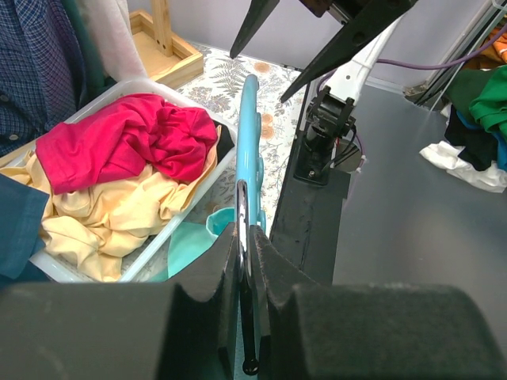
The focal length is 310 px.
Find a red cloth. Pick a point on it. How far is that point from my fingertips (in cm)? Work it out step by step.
Where the fingertips would meet: at (244, 230), depth: about 14.9 cm
Red cloth: at (108, 146), depth: about 43.3 cm
Forward = object depth - fingertip depth = 43.3 - 14.9 = 28.4 cm
Right of the fingertips: about -19.3 cm
Down from the fingertips: about -8.2 cm
Total distance = sqrt(forward^2 + right^2 + down^2) = sqrt(28.4^2 + (-19.3)^2 + (-8.2)^2) = 35.3 cm
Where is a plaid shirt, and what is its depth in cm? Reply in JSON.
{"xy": [41, 58], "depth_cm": 41.4}
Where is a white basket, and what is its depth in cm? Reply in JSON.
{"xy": [57, 268], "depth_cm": 39.5}
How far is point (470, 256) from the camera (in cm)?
58.1
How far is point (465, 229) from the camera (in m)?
0.611
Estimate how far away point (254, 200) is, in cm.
15.7
